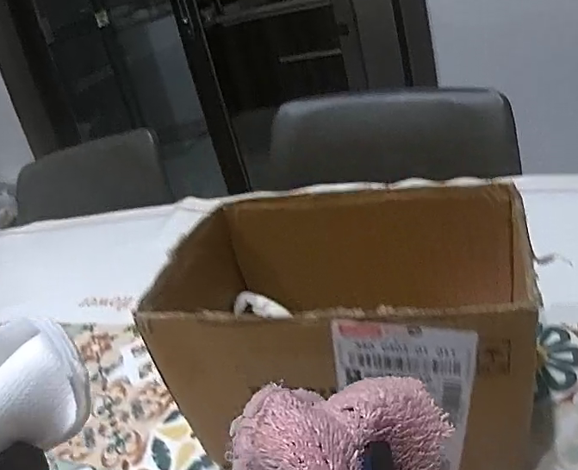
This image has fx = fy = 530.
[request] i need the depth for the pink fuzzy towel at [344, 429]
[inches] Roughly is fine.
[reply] 4 inches
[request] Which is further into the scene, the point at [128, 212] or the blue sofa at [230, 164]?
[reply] This photo doesn't show any blue sofa.
